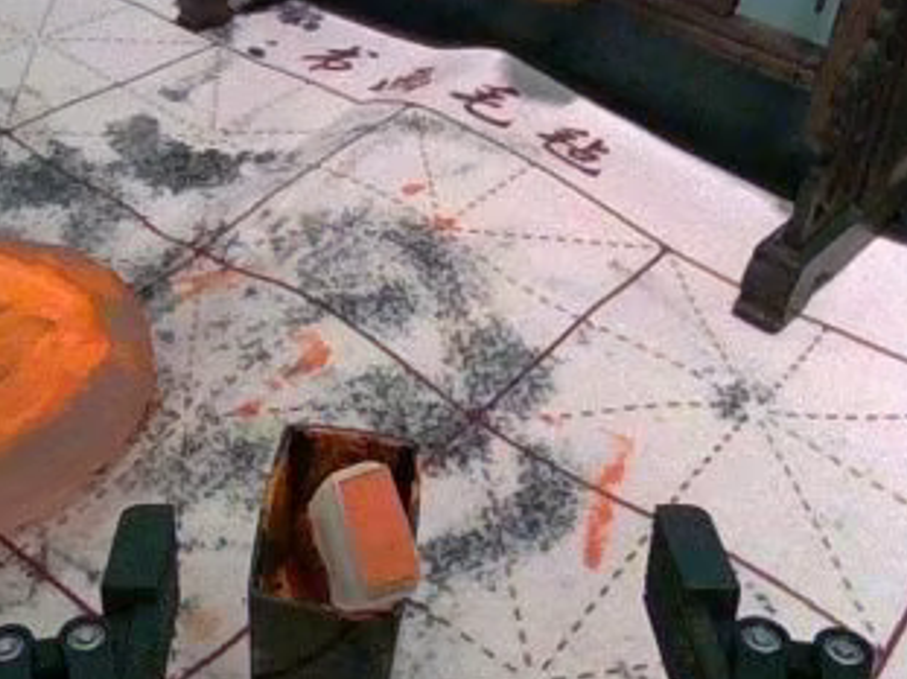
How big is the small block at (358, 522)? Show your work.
True size ≈ 2.3 cm
Opposite edges: (342, 470), (385, 609)
Apparent size = sqrt((385 - 342)^2 + (609 - 470)^2) = 145 px
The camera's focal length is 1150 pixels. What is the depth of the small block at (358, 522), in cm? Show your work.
Depth = focal length * true size / apparent size = 1150 * 2.3 / 145 = 18.2 cm
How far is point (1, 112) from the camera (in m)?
0.398
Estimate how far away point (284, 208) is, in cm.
34.5
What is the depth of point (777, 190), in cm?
37.0
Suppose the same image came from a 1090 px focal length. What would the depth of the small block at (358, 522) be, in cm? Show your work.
Depth = focal length * true size / apparent size = 1090 * 2.3 / 145 = 17.3 cm
